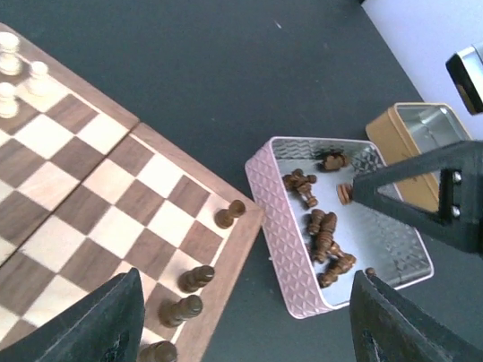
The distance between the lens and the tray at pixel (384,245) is forty-two centimetres.
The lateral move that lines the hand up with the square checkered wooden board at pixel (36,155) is sixteen centimetres to the left.
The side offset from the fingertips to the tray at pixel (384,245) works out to sixteen centimetres to the right.
